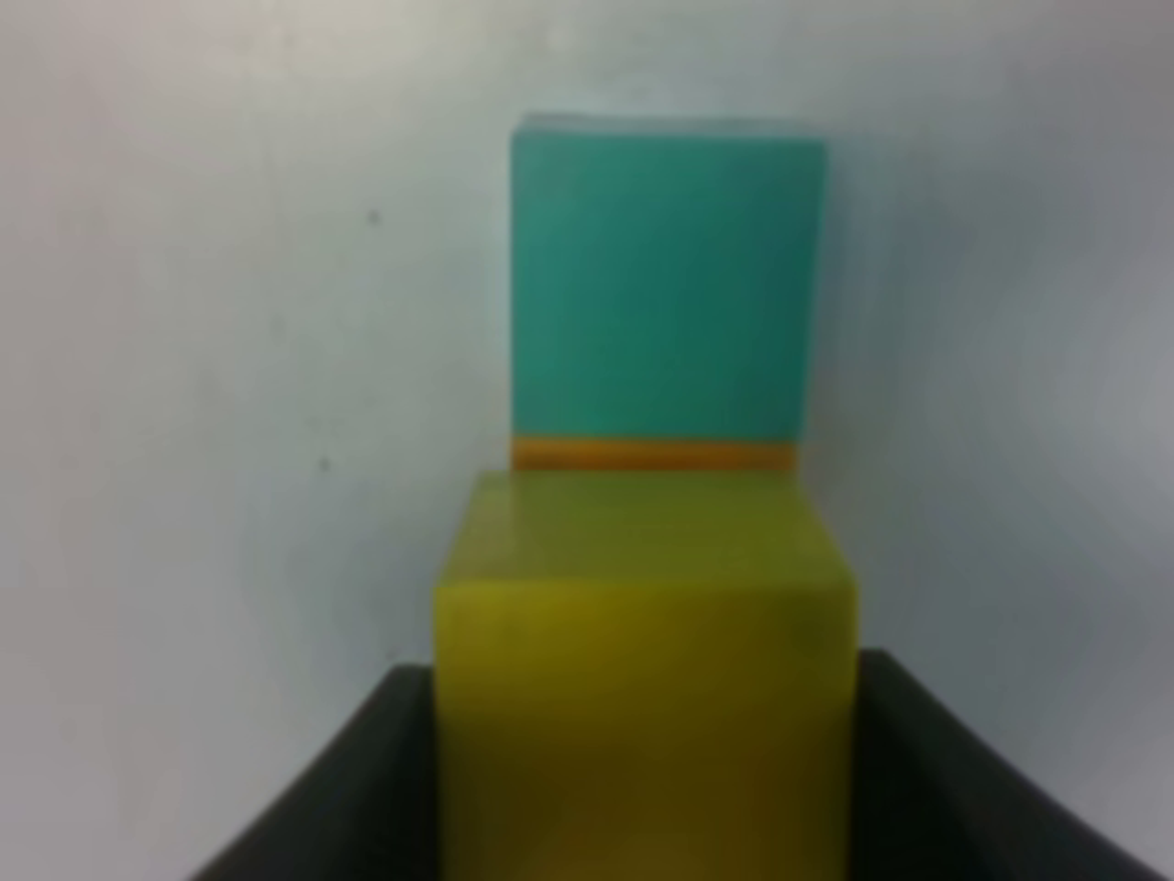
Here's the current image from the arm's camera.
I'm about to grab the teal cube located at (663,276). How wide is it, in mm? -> Around 44 millimetres
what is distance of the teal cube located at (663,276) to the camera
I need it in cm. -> Around 16.2 centimetres
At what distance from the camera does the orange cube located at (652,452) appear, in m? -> Around 0.170 metres
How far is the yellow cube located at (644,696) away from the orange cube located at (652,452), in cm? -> Around 5.0 centimetres
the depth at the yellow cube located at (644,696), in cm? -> Around 12.9 centimetres
